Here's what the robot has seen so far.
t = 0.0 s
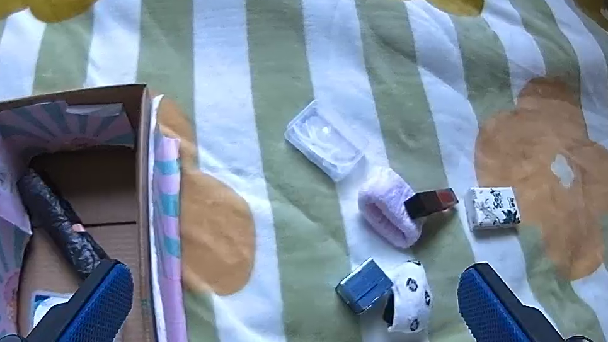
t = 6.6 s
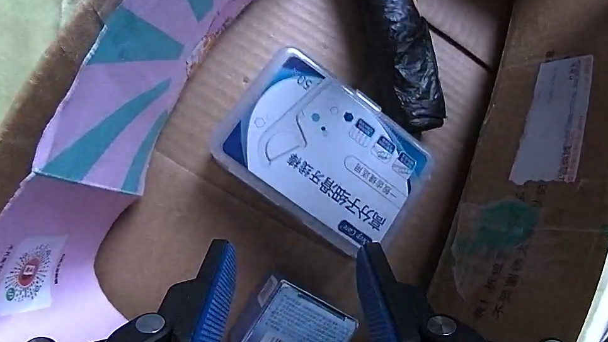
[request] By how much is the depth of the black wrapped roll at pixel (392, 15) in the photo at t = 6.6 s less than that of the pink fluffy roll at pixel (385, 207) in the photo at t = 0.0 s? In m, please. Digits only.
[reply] 0.186
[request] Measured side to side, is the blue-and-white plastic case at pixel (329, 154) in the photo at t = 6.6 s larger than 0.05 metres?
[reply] Yes.
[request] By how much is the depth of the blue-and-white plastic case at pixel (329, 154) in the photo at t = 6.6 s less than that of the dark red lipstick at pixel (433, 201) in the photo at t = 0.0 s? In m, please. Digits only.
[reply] 0.205
